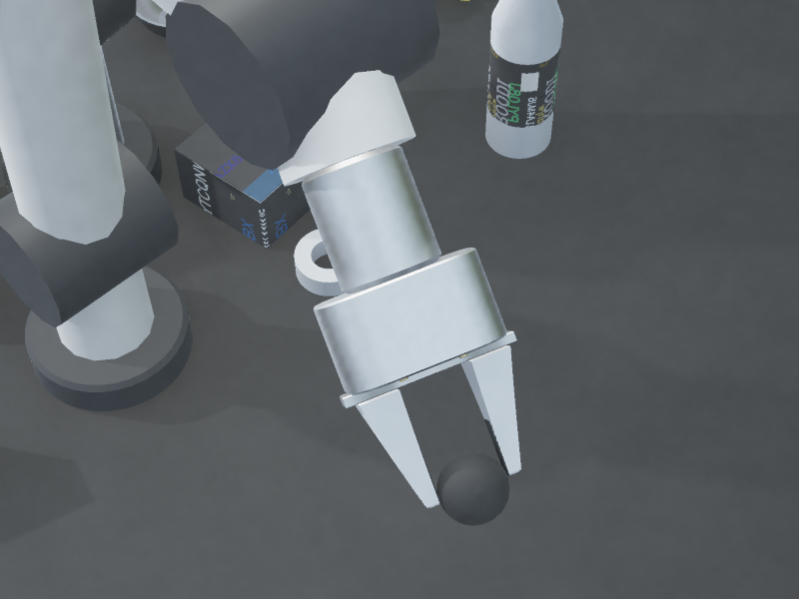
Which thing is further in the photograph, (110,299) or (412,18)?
(110,299)

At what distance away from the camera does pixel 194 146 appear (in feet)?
3.911

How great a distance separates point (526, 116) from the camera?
122.1cm

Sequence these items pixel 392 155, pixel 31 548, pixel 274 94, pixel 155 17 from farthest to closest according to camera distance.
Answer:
pixel 155 17 → pixel 31 548 → pixel 392 155 → pixel 274 94

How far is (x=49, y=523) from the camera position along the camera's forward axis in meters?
1.044

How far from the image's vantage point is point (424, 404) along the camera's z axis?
3.623ft

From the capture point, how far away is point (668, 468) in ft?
3.499

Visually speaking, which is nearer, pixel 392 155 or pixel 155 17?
pixel 392 155

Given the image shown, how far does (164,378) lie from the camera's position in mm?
1102

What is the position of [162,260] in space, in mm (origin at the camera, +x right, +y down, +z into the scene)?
(-204, -34, 1197)

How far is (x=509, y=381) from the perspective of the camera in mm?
750

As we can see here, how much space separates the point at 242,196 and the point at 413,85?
0.799 ft

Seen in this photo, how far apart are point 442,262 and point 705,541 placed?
1.359 ft

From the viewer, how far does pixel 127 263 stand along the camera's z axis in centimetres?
100.5

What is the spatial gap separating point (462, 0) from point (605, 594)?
25.54 inches

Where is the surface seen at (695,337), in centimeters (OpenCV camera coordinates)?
(24.2, 3.1, 114.1)

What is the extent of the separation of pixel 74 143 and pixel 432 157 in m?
0.445

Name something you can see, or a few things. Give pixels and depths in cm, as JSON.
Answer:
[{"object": "ball", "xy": [472, 488], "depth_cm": 74.1}]
